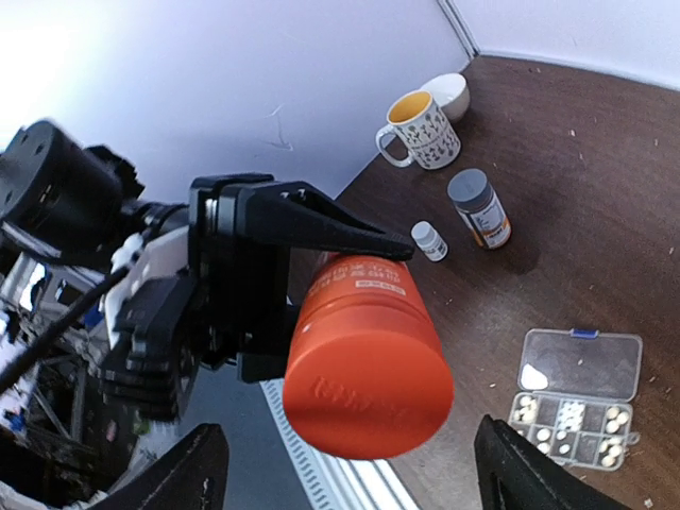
Moving straight along its axis, the tool tip reaches the level of the small white bottle @ (x=428, y=239) after 385 millimeters.
The lateral offset of the small white bottle @ (x=428, y=239) from the gripper fingertips is 110 millimeters right.
